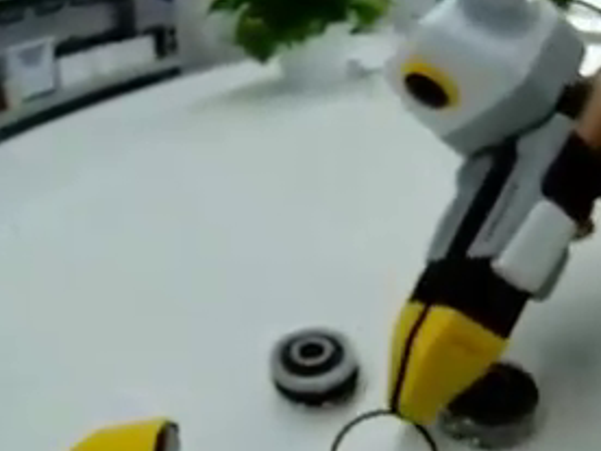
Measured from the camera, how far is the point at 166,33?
8.978ft

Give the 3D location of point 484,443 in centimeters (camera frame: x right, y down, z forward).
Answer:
(7.2, 9.3, 16.7)

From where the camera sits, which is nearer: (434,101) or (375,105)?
(434,101)

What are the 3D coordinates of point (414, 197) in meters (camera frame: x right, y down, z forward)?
(0.100, -0.025, 0.399)

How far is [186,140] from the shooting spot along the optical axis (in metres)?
0.66

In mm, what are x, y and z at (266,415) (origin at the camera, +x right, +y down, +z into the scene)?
(-19, 89, 208)

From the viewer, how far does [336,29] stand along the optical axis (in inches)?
33.51

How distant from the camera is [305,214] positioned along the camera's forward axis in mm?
394

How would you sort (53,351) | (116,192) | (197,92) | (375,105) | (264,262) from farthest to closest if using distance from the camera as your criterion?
(197,92), (375,105), (116,192), (264,262), (53,351)

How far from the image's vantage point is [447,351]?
0.510 feet

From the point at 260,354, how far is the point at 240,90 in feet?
2.74

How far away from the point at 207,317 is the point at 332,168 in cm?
24.6

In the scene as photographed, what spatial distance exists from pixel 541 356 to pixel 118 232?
36.1 cm

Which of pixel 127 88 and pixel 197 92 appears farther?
pixel 127 88

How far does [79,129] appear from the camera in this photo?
0.87m

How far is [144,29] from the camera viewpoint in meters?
2.69

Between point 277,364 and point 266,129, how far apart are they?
0.49 meters

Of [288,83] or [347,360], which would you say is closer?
[347,360]

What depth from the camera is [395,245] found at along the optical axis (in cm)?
32.9

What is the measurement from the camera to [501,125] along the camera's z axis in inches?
7.08

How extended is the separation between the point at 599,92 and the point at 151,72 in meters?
2.63

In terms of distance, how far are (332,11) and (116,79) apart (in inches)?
75.50

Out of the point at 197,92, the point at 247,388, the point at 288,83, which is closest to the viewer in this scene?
the point at 247,388
